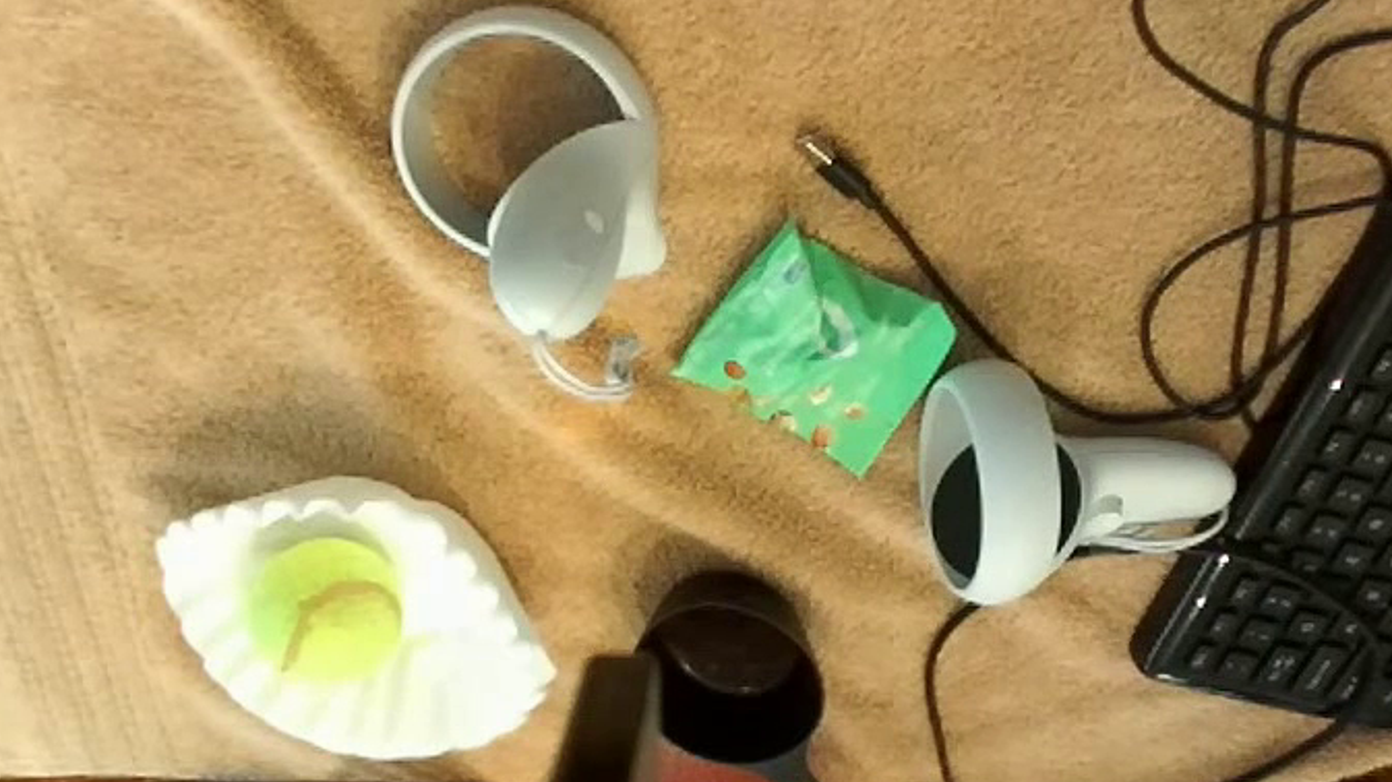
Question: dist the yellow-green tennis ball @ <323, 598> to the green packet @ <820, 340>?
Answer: 22.9 cm

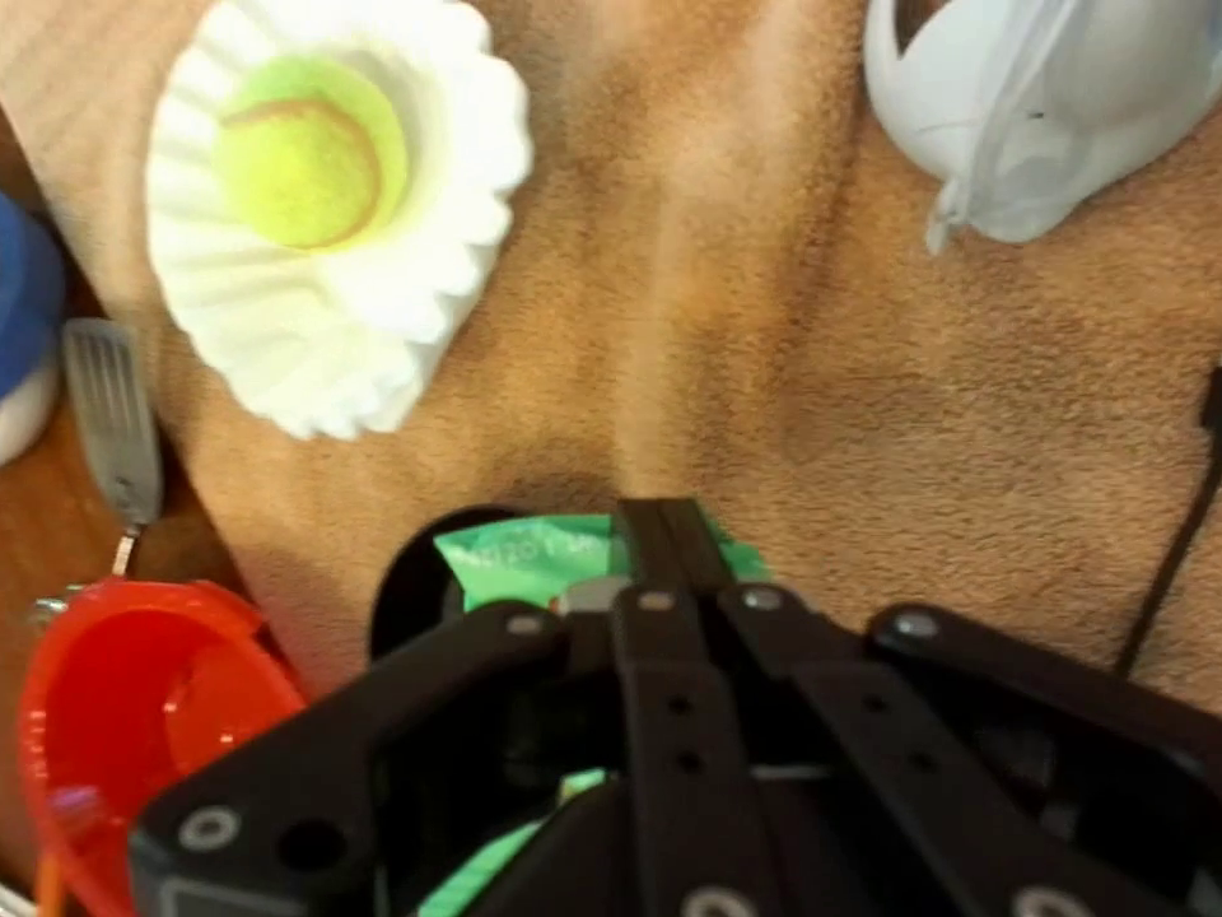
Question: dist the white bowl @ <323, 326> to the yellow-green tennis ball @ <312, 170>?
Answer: 6.6 cm

